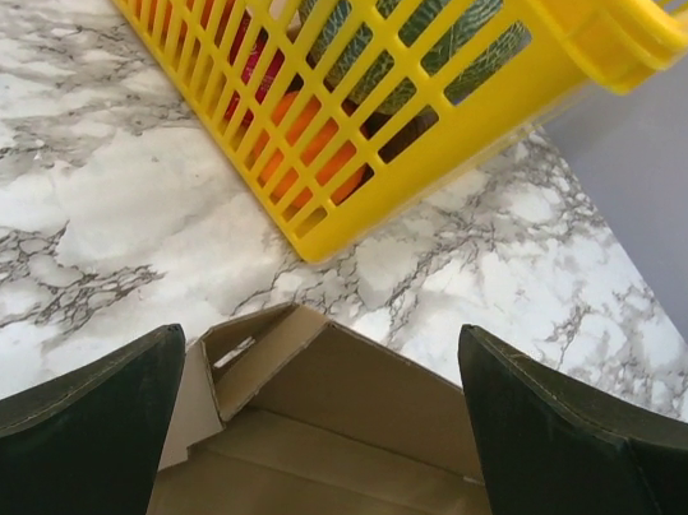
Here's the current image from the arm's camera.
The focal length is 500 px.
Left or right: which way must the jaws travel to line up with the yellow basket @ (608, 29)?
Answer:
right
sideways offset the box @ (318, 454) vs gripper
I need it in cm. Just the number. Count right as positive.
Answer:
-0.7
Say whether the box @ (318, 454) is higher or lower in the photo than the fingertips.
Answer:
Lower.
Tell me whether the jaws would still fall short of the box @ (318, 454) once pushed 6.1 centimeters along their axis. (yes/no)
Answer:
No.
